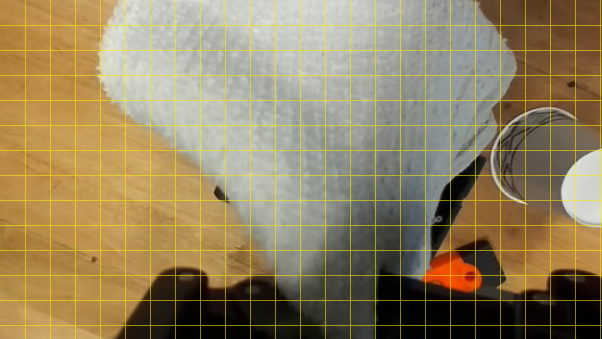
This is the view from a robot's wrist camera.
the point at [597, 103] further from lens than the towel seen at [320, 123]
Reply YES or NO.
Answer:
YES
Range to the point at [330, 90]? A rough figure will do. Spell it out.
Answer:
Fifteen centimetres
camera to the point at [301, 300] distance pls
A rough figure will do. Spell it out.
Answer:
Thirteen centimetres
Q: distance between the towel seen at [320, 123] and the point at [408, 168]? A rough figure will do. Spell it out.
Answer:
Three centimetres
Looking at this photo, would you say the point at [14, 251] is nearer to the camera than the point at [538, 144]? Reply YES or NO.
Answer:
NO
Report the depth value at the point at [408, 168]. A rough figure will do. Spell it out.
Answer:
Fifteen centimetres
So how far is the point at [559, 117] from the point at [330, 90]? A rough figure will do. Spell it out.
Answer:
Twenty-nine centimetres
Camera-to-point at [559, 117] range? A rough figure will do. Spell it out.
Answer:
Thirty-seven centimetres
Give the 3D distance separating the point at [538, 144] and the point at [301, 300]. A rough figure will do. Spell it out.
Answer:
Twenty-eight centimetres
